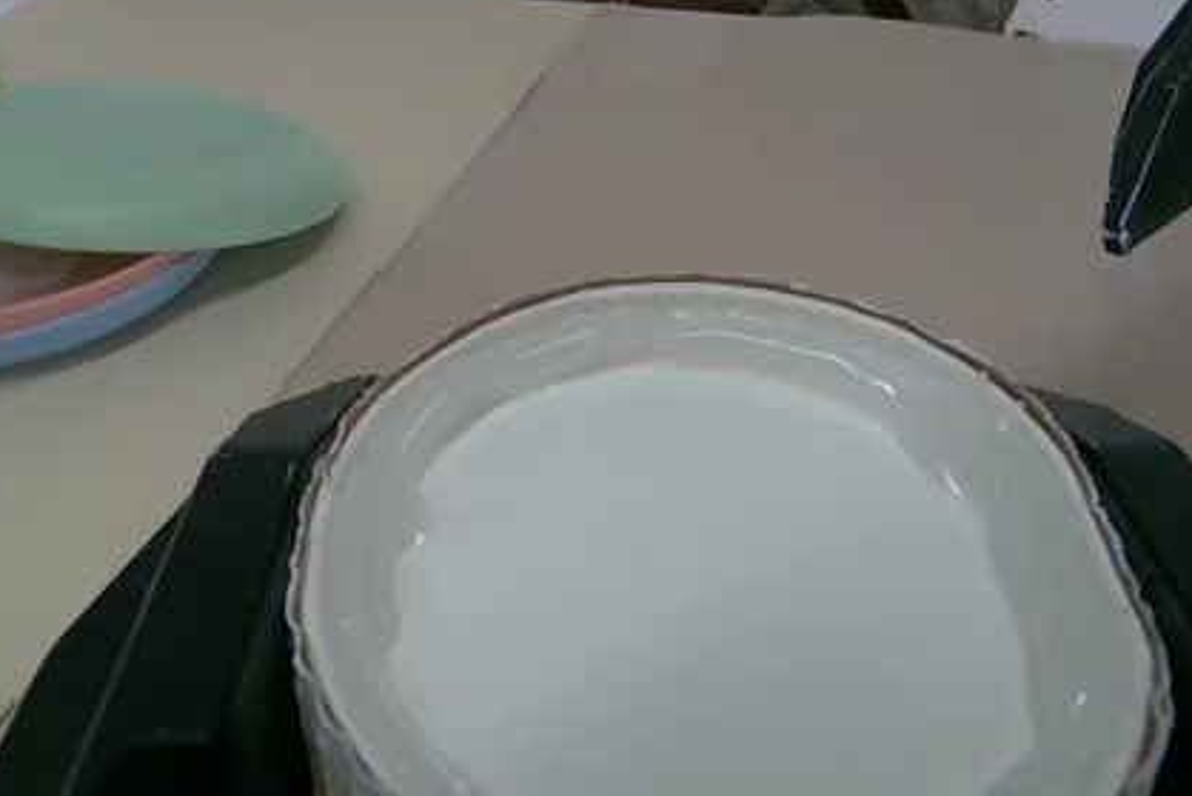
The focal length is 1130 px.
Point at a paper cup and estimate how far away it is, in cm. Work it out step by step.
Location: (728, 654)
Endpoints: (294, 644), (1161, 652)
Size in the image = sqrt((1161 - 294)**2 + (652 - 644)**2) = 867 px
Actual size ~ 4.7 cm
Depth = focal length * actual size / size in the image = 1130 * 4.7 / 867 = 6.1 cm
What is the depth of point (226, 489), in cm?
7.3
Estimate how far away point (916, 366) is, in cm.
7.4
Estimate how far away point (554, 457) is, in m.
0.072
